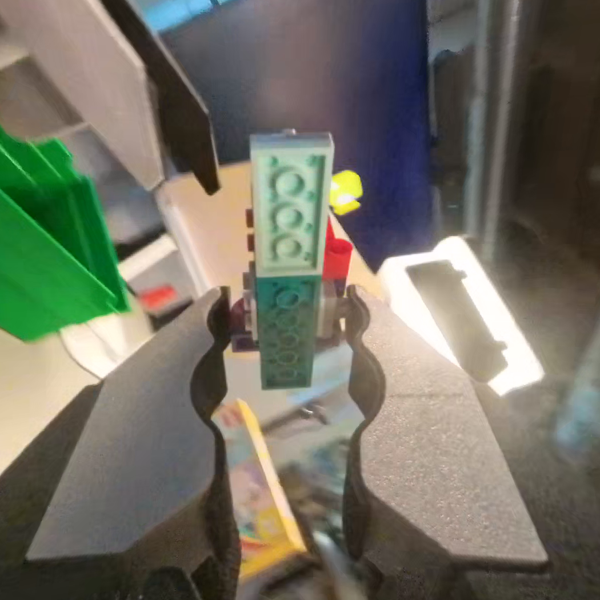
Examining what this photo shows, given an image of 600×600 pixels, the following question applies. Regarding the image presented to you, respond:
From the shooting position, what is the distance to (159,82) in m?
0.153

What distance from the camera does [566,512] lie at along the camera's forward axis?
68 mm

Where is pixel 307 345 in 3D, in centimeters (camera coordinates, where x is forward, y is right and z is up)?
(13.2, 0.2, -1.4)

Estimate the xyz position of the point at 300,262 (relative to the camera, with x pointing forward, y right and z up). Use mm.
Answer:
(115, 0, 9)

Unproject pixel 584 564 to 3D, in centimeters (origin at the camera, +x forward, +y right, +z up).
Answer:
(6.0, 3.8, -3.6)

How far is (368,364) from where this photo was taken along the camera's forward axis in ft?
0.331

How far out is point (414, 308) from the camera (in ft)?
1.906

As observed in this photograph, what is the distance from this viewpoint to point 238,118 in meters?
1.576

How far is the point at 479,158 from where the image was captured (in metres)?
3.263

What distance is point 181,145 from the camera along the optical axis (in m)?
0.156

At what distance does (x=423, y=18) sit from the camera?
5.269 ft

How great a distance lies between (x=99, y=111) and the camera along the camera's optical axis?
0.340ft

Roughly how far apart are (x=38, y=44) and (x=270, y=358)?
9.0 centimetres
